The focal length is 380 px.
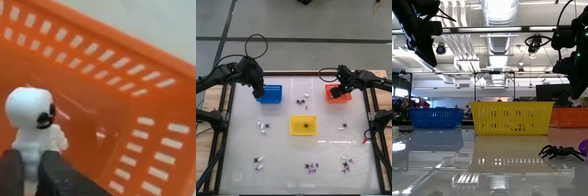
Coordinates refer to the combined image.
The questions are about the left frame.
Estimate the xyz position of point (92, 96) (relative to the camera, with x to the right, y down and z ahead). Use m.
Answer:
(-0.004, -0.001, 0.201)

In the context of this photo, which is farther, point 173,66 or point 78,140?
point 78,140

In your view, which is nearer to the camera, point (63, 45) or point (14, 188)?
point (14, 188)

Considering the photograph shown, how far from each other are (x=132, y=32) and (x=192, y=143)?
0.247 feet

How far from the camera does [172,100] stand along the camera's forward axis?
178 millimetres

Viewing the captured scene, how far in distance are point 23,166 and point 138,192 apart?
90 millimetres

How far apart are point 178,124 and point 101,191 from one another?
10.0cm

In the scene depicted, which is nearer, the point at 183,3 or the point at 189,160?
the point at 189,160

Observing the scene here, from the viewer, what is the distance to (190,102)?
169 mm

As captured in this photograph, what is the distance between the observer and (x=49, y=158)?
10.1cm

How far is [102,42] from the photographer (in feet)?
0.50

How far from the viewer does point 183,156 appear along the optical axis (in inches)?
6.48

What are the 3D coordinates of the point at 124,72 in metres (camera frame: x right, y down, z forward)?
(0.011, -0.011, 0.177)

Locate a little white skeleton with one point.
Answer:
[32,119]

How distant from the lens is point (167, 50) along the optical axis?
21.8cm

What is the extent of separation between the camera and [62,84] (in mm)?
197

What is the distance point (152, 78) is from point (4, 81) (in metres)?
0.07

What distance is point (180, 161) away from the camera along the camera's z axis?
0.542ft
